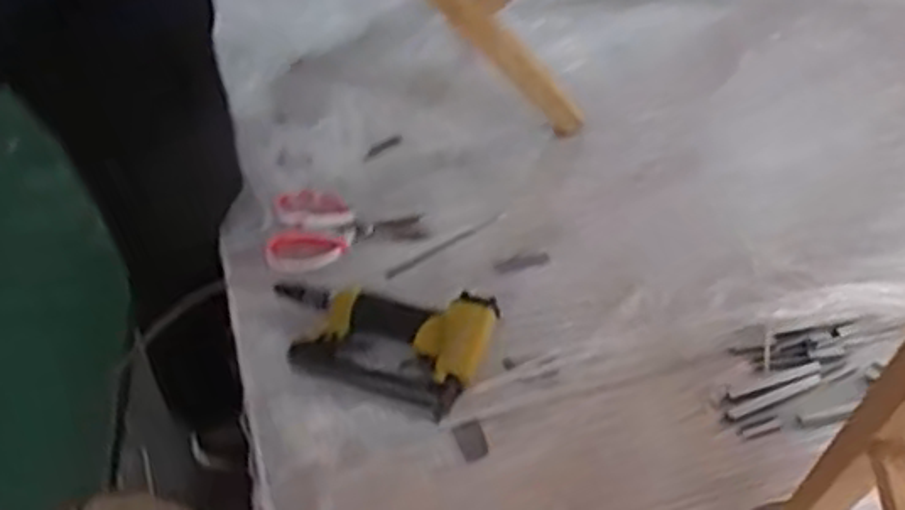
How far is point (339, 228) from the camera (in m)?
1.081
